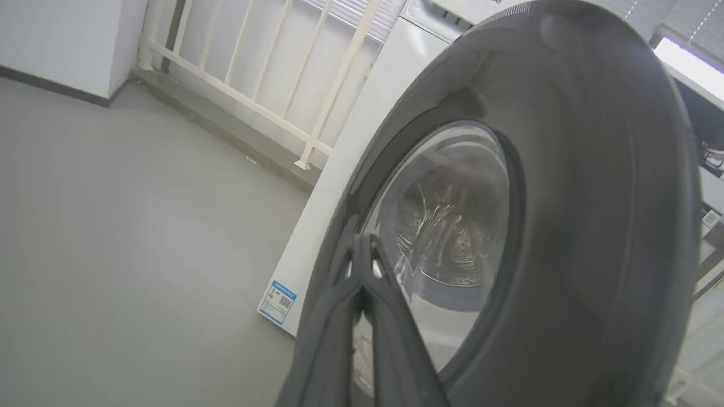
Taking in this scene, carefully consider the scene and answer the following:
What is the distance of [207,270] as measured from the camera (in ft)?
2.33

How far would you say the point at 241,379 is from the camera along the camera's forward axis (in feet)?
1.73

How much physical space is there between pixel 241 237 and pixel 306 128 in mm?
640

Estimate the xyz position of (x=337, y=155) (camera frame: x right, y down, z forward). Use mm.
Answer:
(-42, -77, 508)

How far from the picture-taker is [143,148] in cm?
102.7

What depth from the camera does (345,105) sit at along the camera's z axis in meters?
1.24

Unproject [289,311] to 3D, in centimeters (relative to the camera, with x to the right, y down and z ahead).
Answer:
(-16.1, 25.5, 62.3)

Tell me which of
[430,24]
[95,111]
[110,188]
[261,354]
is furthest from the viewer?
[95,111]

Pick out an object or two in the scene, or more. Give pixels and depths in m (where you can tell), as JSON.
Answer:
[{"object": "blue label", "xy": [276, 302], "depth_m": 0.626}, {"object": "wall", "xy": [56, 39]}, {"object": "white railing", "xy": [266, 69], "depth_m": 1.293}]

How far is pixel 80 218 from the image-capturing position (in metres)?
0.64

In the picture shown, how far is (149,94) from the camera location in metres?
1.43

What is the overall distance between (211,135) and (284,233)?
76.2 cm

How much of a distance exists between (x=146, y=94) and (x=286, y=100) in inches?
31.66

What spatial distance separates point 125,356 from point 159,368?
59mm

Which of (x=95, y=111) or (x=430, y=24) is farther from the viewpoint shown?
(x=95, y=111)

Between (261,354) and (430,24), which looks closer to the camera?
(430,24)

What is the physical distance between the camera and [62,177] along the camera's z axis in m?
0.72

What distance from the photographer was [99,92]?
1113mm
